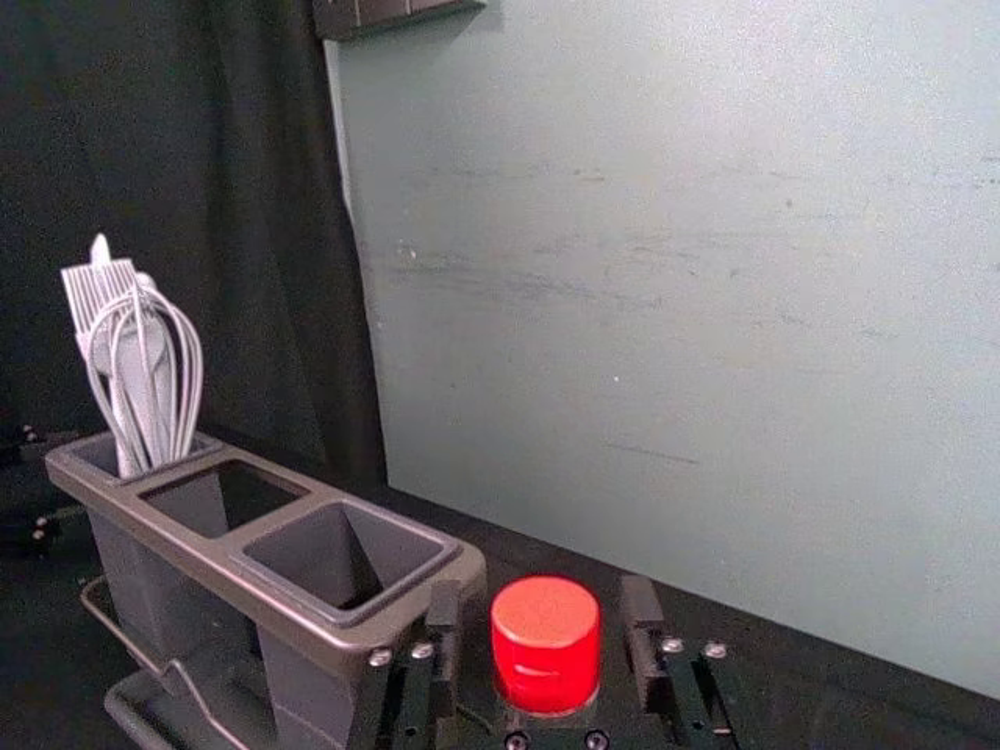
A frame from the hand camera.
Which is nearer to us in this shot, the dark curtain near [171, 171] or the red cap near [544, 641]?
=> The red cap, it seems.
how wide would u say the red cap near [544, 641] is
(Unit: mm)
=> Looks like 29 millimetres.
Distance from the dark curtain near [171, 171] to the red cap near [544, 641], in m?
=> Around 0.847 metres.
